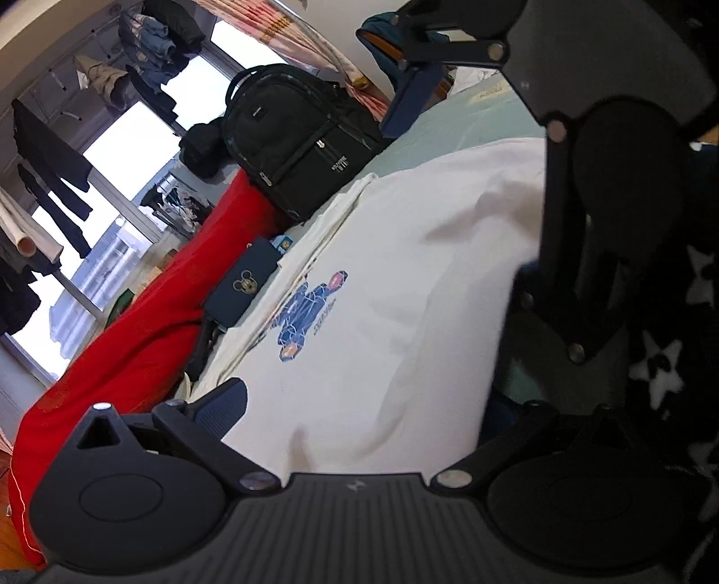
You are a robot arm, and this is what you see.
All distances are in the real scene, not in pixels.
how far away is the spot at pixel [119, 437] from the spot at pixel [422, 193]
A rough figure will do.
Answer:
31 centimetres
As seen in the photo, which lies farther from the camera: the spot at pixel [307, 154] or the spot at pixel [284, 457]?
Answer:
The spot at pixel [307, 154]
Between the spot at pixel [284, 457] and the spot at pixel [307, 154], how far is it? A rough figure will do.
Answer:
74 centimetres
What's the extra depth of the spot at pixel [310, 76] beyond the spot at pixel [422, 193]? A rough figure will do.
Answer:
41 centimetres
